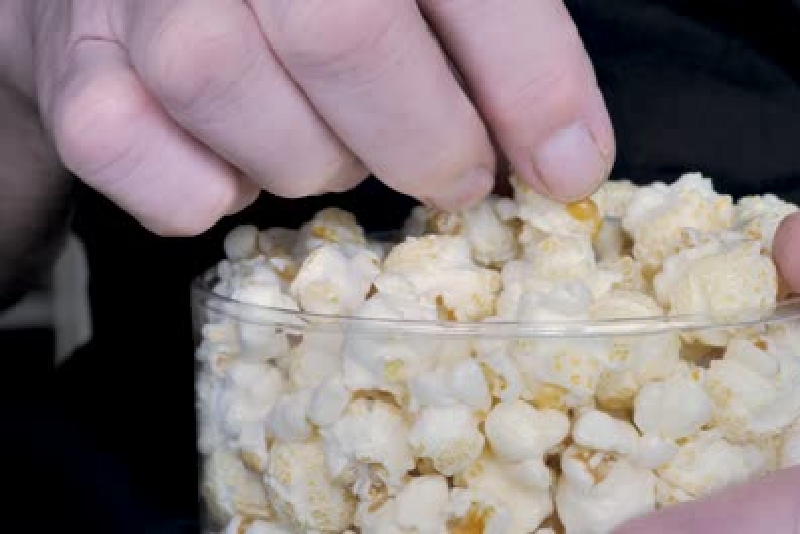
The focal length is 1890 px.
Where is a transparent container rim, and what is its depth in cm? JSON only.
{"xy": [481, 330], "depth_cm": 32.0}
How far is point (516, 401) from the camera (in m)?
0.33
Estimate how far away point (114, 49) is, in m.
0.35
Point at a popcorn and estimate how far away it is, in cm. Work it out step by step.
Location: (441, 276)
Endpoints: (386, 257), (495, 296)
Span in pixels = √((495 - 386)² + (296 - 257)²) = 116 px
Actual span ≈ 2.1 cm
Distance = focal length × actual span / span in pixels = 1890 × 2.1 / 116 = 34.2 cm
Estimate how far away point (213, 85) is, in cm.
33.0
